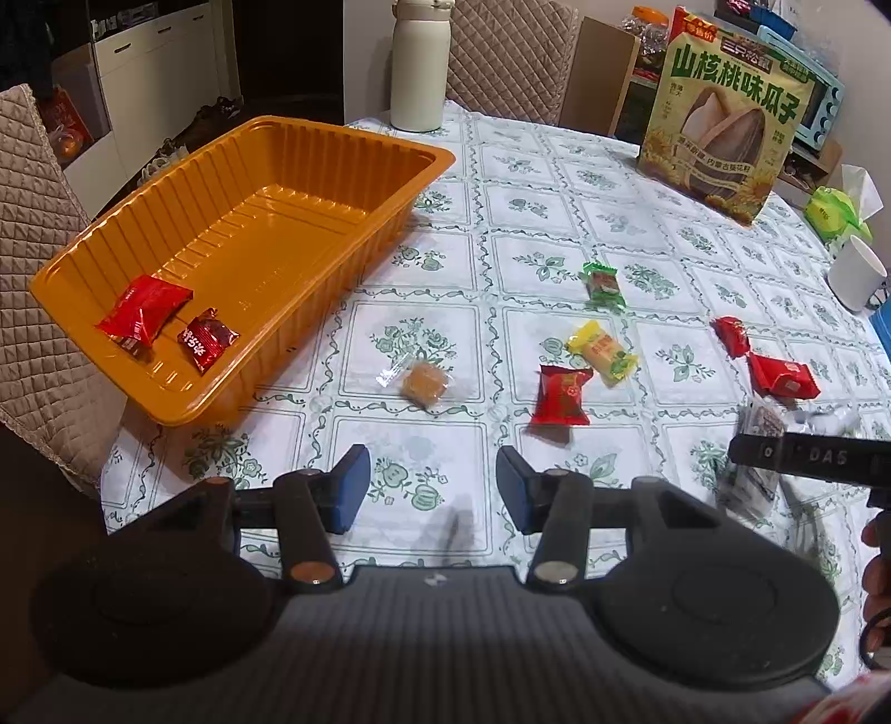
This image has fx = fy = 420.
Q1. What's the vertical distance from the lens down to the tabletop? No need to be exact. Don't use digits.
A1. Twenty centimetres.

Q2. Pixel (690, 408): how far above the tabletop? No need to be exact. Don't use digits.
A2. Zero centimetres.

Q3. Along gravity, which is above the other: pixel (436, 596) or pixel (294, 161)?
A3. Pixel (436, 596).

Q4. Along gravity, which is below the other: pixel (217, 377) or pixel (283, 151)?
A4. Pixel (283, 151).

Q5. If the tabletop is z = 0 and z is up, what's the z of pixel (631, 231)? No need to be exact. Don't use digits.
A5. Zero centimetres.

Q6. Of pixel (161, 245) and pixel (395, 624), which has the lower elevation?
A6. Pixel (161, 245).

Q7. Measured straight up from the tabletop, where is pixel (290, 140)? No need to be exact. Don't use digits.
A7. Five centimetres.

